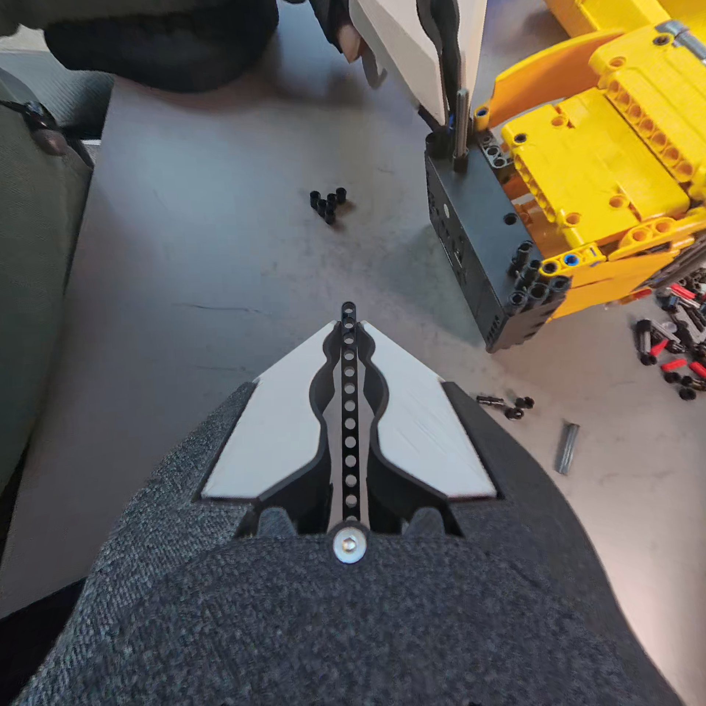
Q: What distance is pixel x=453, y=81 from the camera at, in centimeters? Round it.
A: 13
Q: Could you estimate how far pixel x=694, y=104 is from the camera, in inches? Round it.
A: 4
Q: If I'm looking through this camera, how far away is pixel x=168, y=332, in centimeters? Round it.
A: 18
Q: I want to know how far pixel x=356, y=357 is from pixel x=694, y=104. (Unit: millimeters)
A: 158
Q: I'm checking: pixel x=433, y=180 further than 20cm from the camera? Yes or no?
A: no
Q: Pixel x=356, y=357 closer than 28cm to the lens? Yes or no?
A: yes
